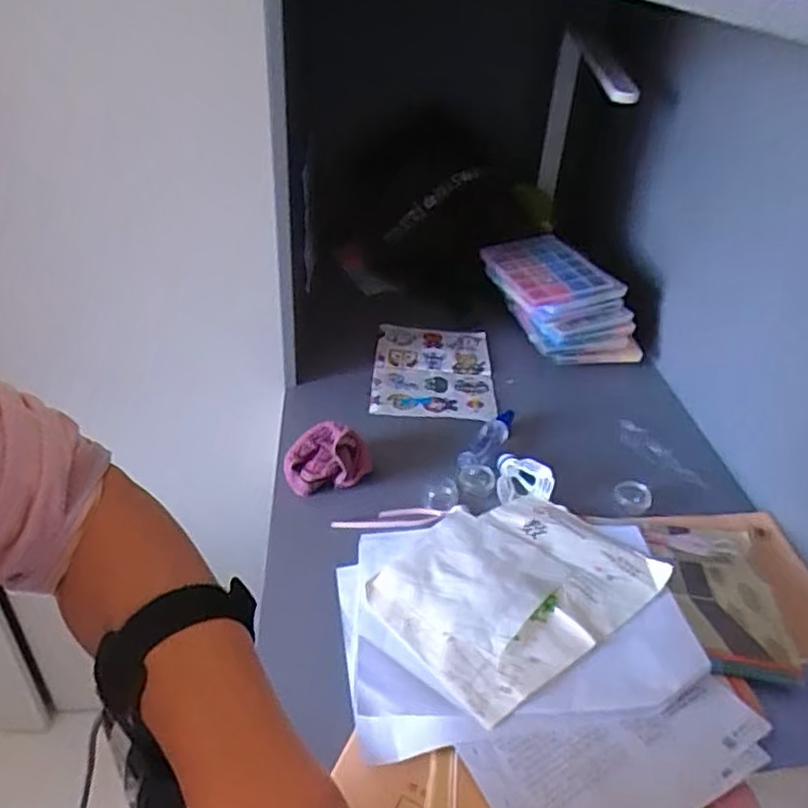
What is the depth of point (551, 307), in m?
1.189
